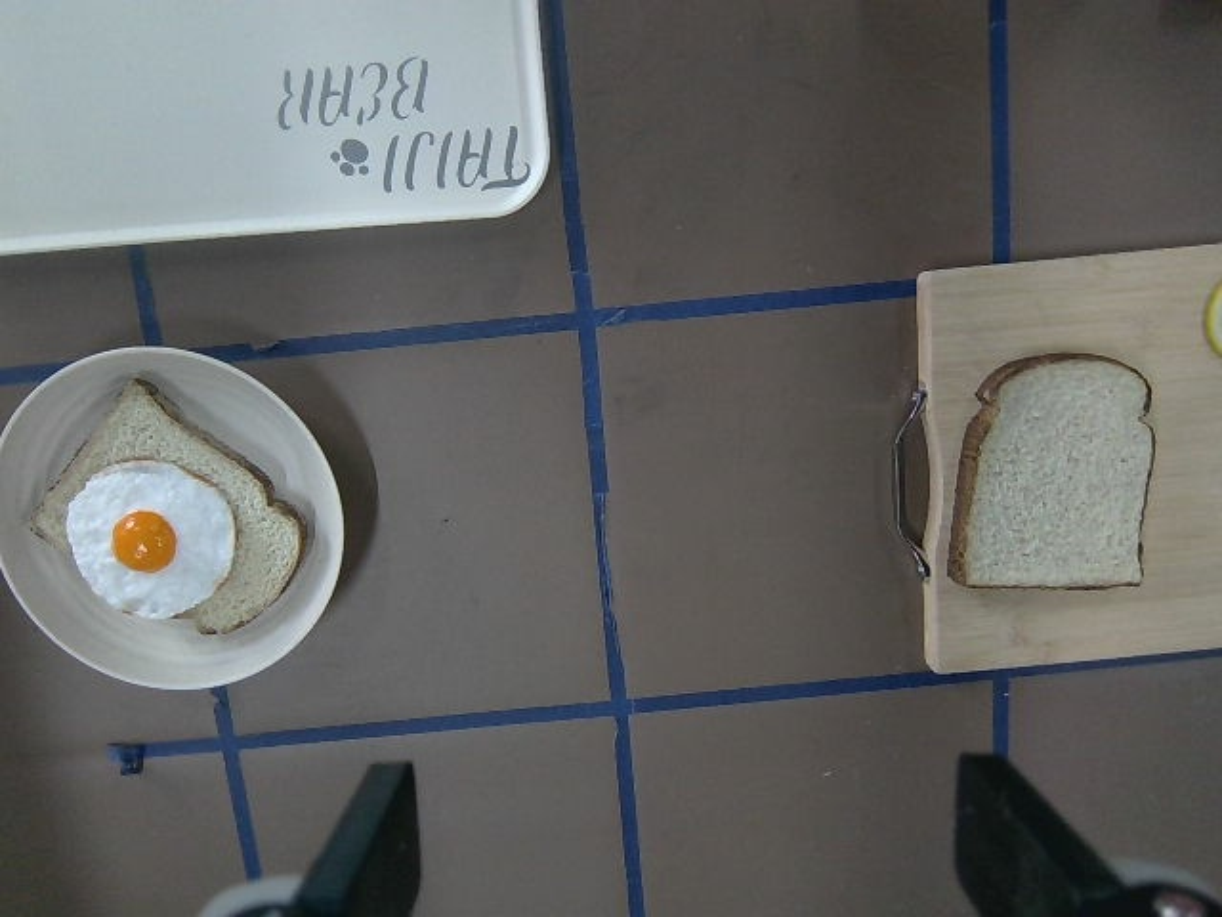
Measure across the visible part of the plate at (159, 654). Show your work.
Actual span ≈ 19.9 cm
Opposite edges: (171, 348), (171, 688)
Apparent span = 688 - 348 = 340 px
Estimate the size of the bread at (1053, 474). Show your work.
Actual span ≈ 13.2 cm
Opposite edges: (1043, 585), (1065, 355)
Apparent span = √((1065 - 1043)² + (585 - 355)²) = 231 px
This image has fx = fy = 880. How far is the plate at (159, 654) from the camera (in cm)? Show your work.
Depth = focal length · actual span / apparent span = 880 · 19.9 / 340 = 51.5 cm
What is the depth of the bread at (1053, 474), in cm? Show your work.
Depth = focal length · actual span / apparent span = 880 · 13.2 / 231 = 50.3 cm
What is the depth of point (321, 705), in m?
0.544
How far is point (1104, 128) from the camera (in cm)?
48.5
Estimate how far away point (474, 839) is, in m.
0.564
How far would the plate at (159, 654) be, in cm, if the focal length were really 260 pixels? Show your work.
Depth = focal length · actual span / apparent span = 260 · 19.9 / 340 = 15.2 cm
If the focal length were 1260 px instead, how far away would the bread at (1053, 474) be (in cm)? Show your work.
Depth = focal length · actual span / apparent span = 1260 · 13.2 / 231 = 72.0 cm
